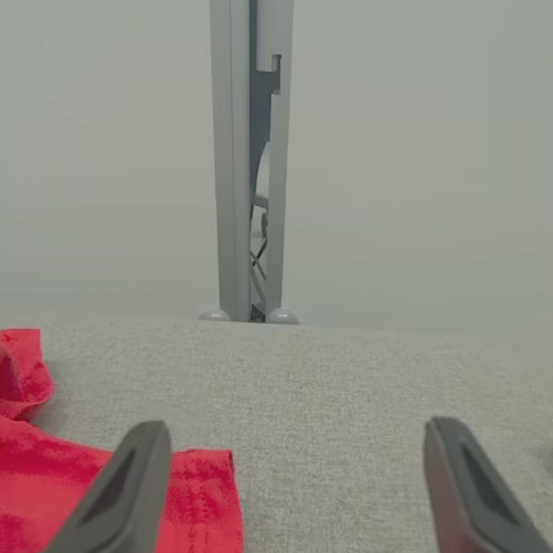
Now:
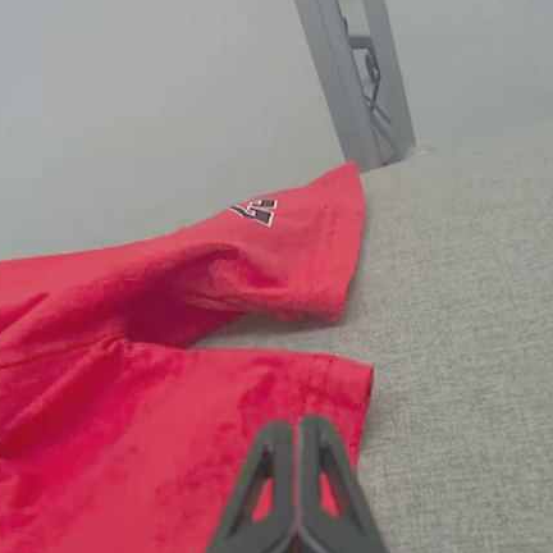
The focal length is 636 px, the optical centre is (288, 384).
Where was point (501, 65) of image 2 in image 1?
[361, 267]
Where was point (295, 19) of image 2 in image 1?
[210, 174]
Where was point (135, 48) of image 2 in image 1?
[66, 142]
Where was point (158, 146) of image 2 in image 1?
[56, 228]
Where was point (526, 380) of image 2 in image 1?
[298, 516]
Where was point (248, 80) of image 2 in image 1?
[157, 204]
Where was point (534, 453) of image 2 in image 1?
out of view
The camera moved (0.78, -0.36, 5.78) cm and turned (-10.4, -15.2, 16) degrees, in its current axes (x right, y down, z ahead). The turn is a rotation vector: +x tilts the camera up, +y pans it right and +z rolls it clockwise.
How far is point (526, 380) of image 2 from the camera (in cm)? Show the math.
Same point in image 1: (298, 516)
Lens distortion: small
With the camera's turn undone = (298, 516) rotated by (10.4, 15.2, -16) degrees = (489, 371)
Parallax in x = 489 − 526 = -37 px
Pixels from centre = 489 − 288 = 201 px
Depth = (focal length × move right − pixels from centre × move ahead) ÷ parallax = (636 × 0.78 − 201 × 5.78) ÷ (-37) = (496.08 − 1161.78) ÷ (-37) = -665.7 ÷ (-37) = 18.0 cm
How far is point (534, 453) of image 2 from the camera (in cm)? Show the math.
Same point in image 1: out of view, so can't triangulate
Depth ≈ 16.1 cm
